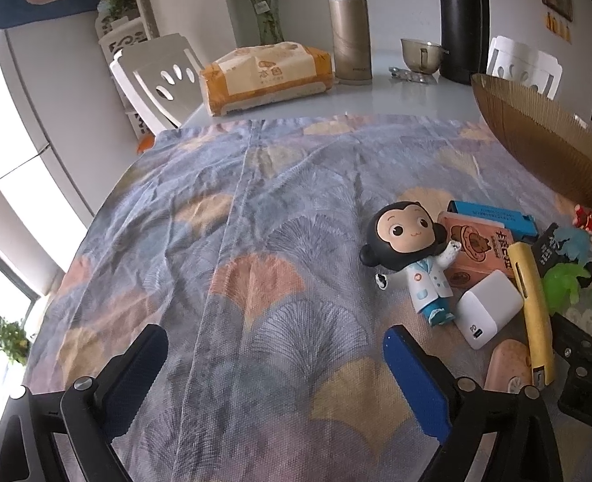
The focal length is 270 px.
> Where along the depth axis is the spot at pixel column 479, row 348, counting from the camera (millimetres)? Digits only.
105
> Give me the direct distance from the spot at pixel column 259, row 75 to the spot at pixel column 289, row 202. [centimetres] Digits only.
24.7
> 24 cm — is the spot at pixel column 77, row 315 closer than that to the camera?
Yes
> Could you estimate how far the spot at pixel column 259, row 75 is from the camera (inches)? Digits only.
12.8
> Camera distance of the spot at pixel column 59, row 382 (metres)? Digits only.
0.102
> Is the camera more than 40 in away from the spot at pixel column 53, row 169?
No
